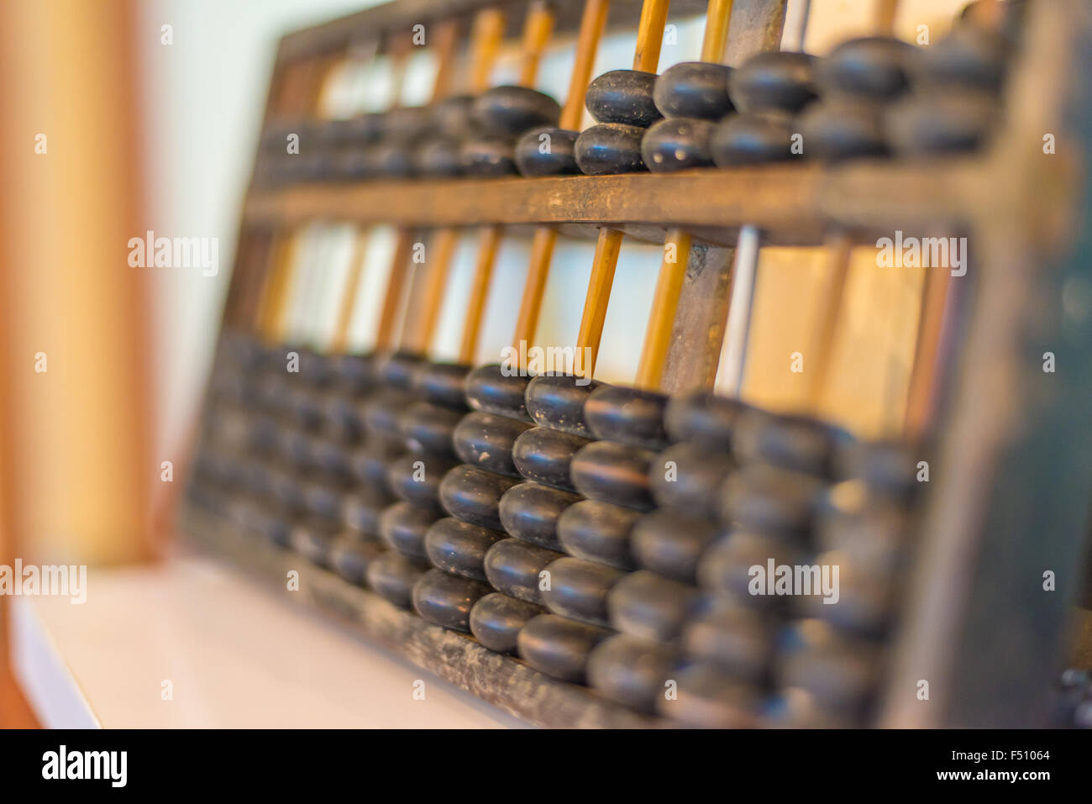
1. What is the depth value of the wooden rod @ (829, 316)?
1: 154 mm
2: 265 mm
2: 265 mm
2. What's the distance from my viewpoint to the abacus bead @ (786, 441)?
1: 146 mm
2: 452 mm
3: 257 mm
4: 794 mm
3: 257 mm
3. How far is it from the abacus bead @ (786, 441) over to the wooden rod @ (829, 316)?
28 mm.
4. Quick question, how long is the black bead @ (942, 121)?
21 mm.
